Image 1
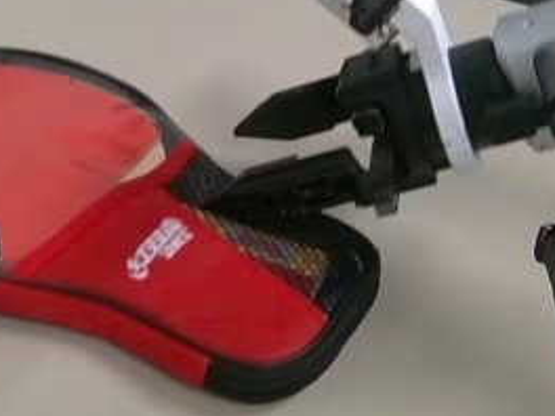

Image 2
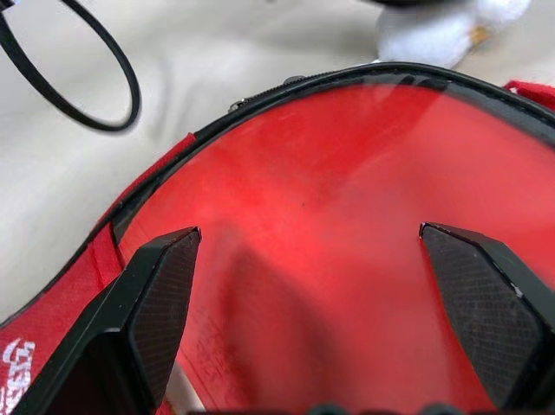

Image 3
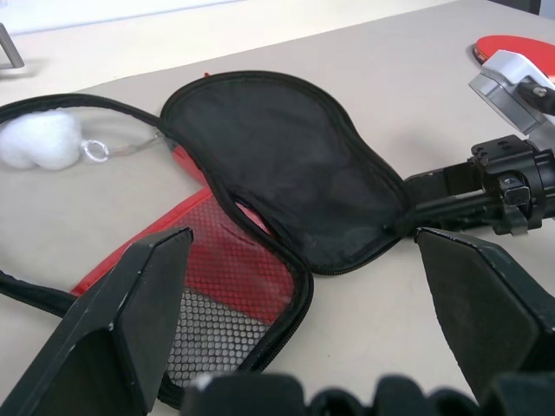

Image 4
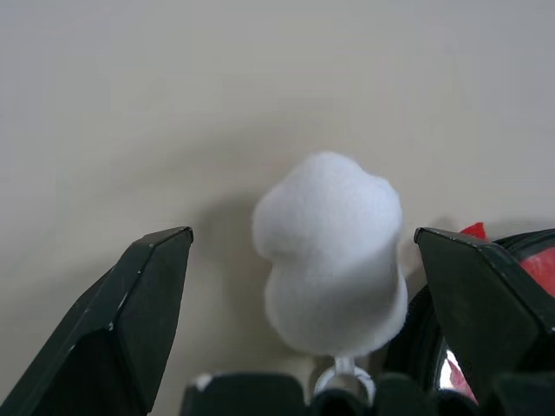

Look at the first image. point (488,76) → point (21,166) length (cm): 22.7
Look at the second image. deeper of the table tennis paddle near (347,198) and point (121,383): table tennis paddle near (347,198)
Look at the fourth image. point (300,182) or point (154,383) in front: point (154,383)
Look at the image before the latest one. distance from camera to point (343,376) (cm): 18.6
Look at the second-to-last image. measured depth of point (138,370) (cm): 6.5
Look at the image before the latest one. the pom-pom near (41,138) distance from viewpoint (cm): 25.1
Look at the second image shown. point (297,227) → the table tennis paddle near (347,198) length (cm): 2.1
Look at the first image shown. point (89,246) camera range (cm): 36.6
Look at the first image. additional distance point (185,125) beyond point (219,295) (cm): 14.3
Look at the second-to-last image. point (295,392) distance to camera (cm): 4.8
